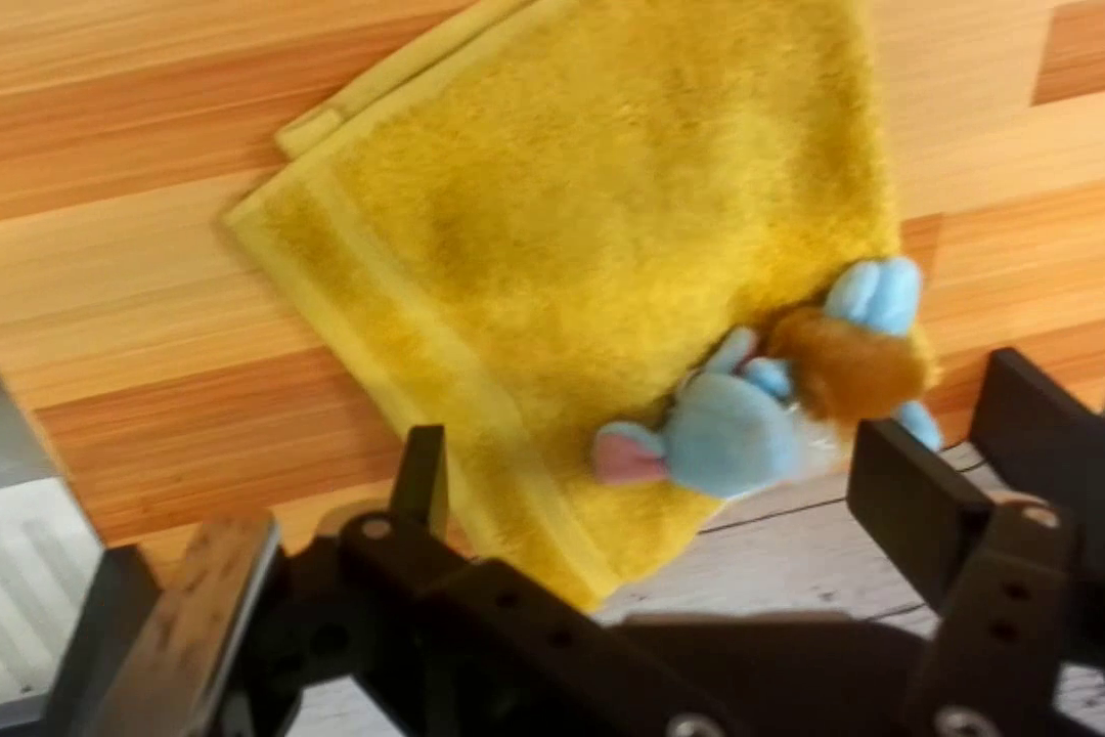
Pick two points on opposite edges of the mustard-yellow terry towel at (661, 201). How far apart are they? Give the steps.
True size: about 17.9 cm
Opposite edges: (385, 414), (865, 46)
Size in pixels = sqrt((865 - 385)^2 + (414 - 46)^2) = 605 px
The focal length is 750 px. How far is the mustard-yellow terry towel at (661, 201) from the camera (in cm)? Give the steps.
Distance = focal length * true size / size in pixels = 750 * 17.9 / 605 = 22.2 cm
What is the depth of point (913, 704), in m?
0.084
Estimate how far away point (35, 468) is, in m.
0.257
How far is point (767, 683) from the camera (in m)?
0.089
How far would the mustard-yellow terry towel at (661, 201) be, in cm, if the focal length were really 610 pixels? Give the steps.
Distance = focal length * true size / size in pixels = 610 * 17.9 / 605 = 18.0 cm
